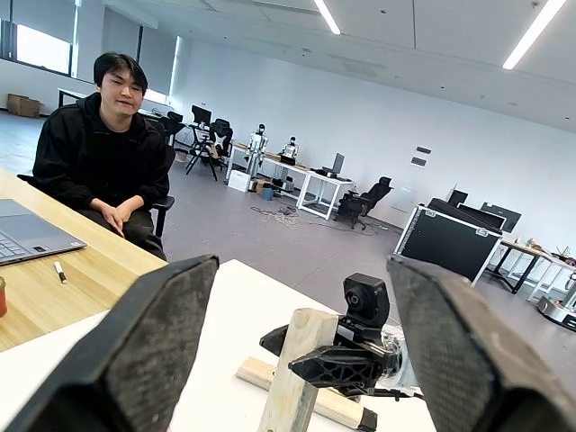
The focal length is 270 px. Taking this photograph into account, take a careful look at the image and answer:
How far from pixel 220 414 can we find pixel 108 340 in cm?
42.2

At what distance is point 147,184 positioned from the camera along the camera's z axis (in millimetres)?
1125

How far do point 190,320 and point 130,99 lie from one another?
115.2 centimetres

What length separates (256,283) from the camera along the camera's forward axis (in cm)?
74.6

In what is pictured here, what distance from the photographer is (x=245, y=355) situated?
508 mm

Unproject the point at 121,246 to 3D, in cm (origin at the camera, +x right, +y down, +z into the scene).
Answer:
(-46.2, 2.5, 72.1)

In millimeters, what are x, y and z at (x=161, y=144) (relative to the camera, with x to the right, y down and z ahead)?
(-557, -381, 1126)

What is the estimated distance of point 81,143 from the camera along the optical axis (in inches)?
38.51

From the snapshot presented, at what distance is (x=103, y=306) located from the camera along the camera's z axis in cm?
51.8

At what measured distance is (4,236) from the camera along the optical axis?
607 mm

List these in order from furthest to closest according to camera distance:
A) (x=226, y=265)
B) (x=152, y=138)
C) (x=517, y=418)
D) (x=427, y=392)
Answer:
(x=152, y=138) > (x=226, y=265) > (x=427, y=392) > (x=517, y=418)

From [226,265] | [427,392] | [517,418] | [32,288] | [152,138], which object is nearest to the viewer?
[517,418]

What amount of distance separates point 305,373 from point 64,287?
554 mm

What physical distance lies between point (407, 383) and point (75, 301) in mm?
580

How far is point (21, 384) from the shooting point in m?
0.34

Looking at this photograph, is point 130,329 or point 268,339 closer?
point 130,329

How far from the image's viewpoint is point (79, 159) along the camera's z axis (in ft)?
3.24

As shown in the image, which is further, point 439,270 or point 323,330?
point 323,330

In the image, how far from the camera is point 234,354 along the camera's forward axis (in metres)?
0.50

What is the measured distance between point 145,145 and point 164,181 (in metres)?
0.16

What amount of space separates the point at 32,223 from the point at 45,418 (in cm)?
89.8

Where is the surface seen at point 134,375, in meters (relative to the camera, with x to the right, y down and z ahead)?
(-0.033, 0.028, 0.055)

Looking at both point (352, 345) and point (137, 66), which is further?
point (137, 66)
